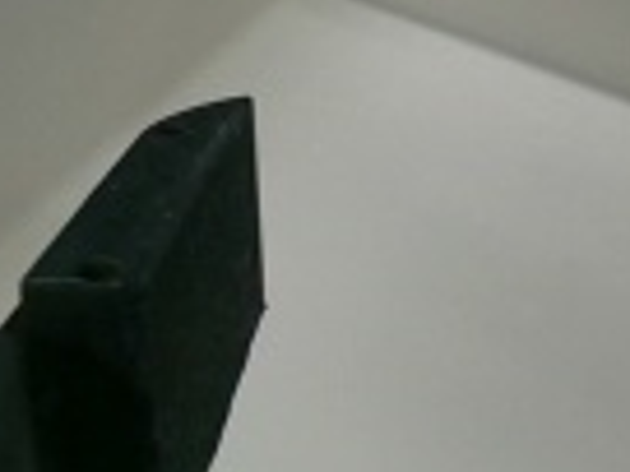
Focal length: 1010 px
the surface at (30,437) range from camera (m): 0.067
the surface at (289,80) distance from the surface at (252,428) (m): 0.117
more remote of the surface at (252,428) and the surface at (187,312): surface at (252,428)
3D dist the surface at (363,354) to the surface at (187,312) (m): 0.166
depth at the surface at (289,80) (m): 0.312
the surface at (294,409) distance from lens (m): 0.241
